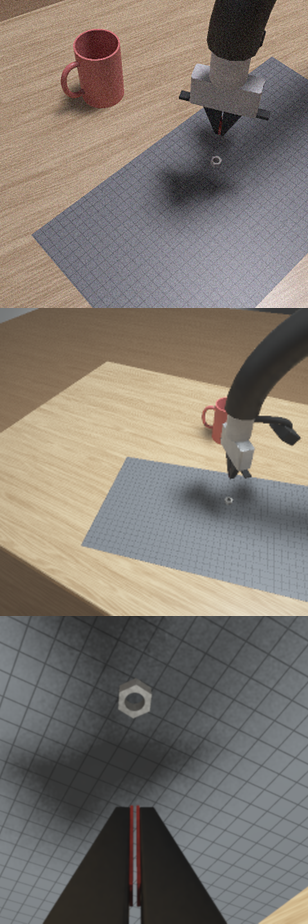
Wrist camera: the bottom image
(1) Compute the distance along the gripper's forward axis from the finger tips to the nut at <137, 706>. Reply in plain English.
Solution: The remaining forward travel before the fingers are even with the nut at <137, 706> is 8.2 centimeters.
